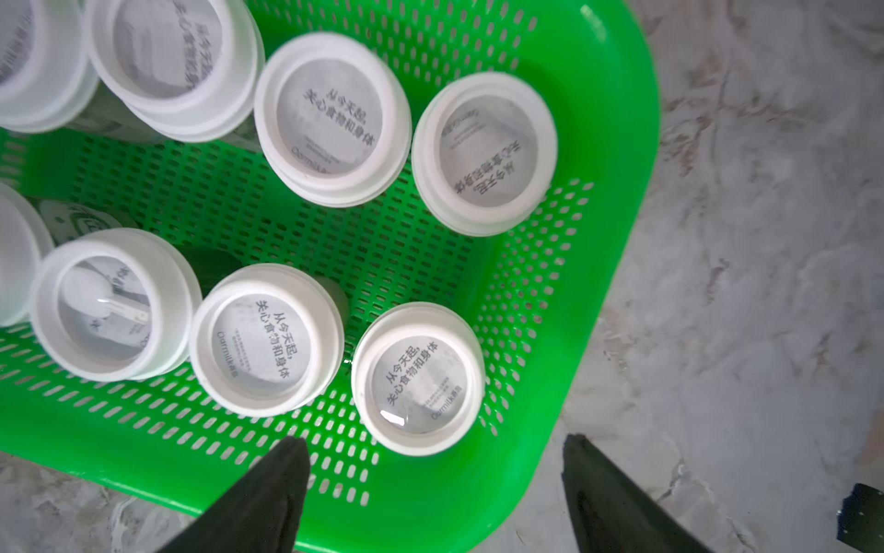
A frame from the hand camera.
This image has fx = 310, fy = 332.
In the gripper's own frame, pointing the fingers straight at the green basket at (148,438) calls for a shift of 136 mm to the left and 42 mm down.
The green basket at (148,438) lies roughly 147 mm from the fingertips.
